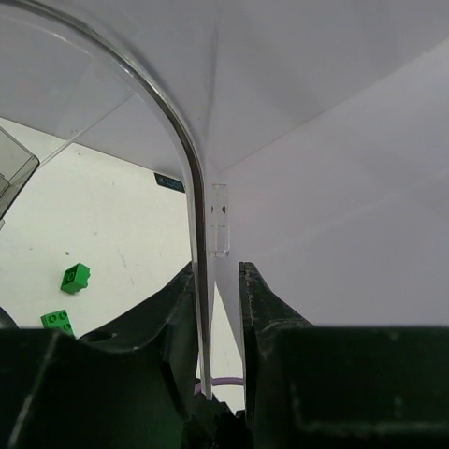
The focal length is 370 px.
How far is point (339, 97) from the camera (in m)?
0.81
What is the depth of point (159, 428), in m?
0.07
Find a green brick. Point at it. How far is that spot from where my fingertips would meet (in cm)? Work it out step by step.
Where the fingertips would meet: at (221, 269), depth ~ 14.9 cm
Green brick: at (76, 276), depth ~ 50.3 cm
Ahead = object depth - fingertip depth = 50.3 - 14.9 = 35.4 cm
Right of the fingertips ~ -21.2 cm
Down from the fingertips ~ 5.0 cm
Total distance = sqrt(ahead**2 + right**2 + down**2) = sqrt(35.4**2 + (-21.2)**2 + 5.0**2) = 41.6 cm
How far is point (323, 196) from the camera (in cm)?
82.4
